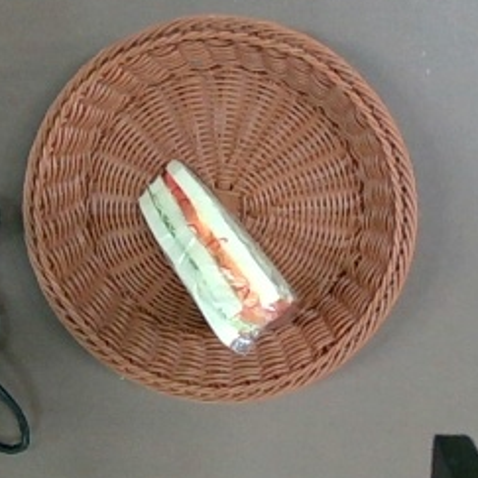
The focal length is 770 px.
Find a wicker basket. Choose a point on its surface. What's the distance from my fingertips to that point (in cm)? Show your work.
Where the fingertips would meet: pixel (214, 445), depth ≈ 16.3 cm
Wicker basket: pixel (246, 101), depth ≈ 58.8 cm
Forward = object depth − fingertip depth = 58.8 − 16.3 = 42.5 cm
Right of the fingertips ≈ -0.6 cm
Down from the fingertips ≈ -12.9 cm
Distance = √(forward² + right² + down²) = √(42.5² + (-0.6)² + (-12.9)²) = 44.4 cm
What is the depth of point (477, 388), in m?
0.646
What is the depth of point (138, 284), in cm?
61.9
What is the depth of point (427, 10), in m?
0.587
